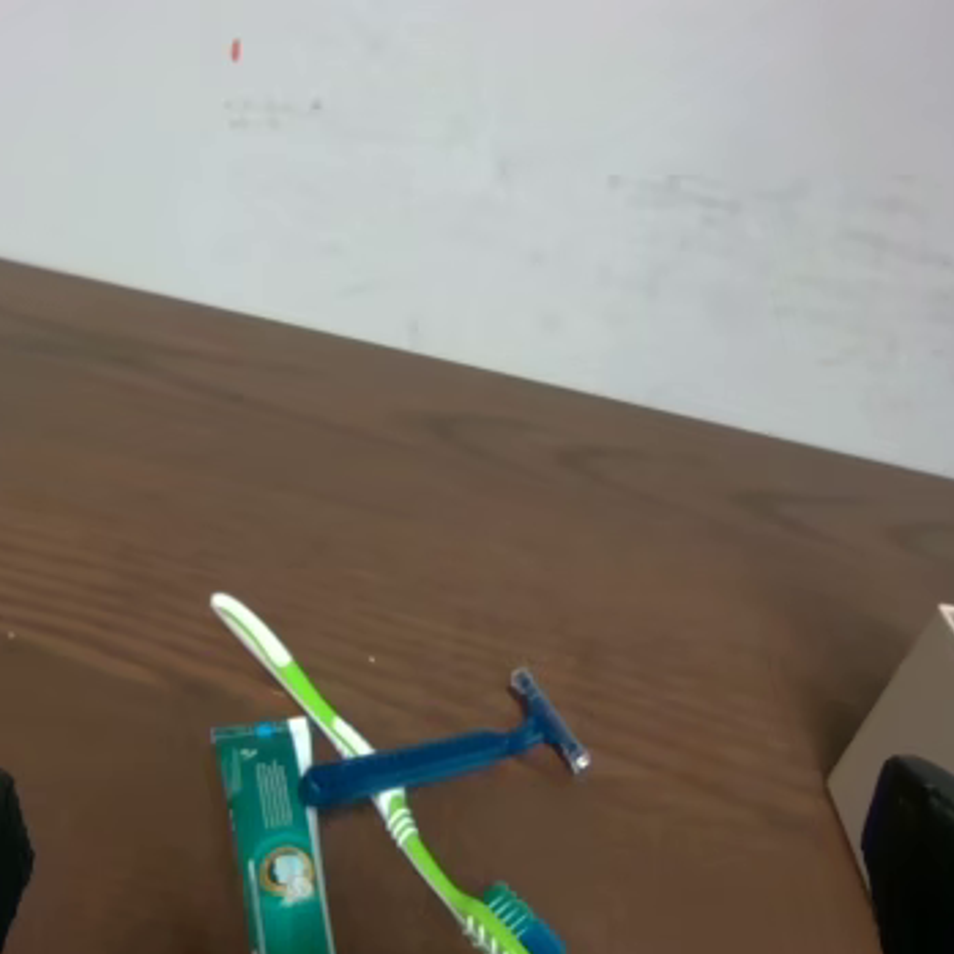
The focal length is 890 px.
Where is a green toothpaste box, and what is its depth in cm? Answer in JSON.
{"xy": [263, 750], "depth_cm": 29.3}
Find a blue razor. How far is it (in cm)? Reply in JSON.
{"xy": [348, 780], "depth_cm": 28.5}
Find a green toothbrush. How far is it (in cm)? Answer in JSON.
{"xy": [482, 917], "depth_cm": 25.9}
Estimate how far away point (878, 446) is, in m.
0.612
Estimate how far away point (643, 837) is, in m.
0.307
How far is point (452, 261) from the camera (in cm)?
58.5
